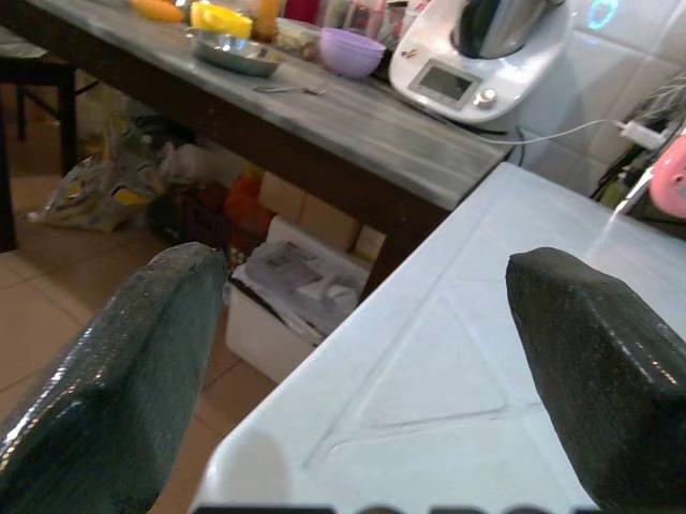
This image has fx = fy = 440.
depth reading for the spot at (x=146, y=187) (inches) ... 51.6
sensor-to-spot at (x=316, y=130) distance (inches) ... 21.8
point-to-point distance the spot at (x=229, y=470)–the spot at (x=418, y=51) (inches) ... 36.3
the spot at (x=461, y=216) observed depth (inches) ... 17.6
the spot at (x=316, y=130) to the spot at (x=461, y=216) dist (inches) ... 8.8
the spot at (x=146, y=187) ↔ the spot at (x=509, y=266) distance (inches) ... 54.4
